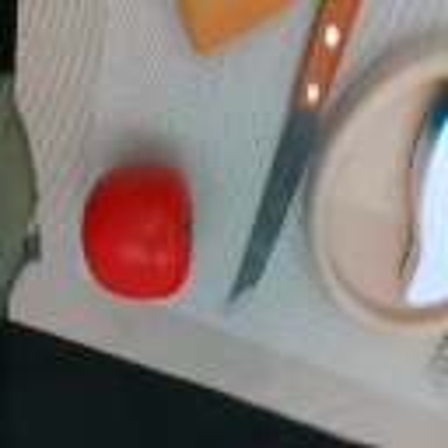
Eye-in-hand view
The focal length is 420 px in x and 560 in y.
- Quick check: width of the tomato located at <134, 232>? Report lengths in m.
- 0.056 m.
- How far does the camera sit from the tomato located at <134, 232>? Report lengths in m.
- 0.218 m.
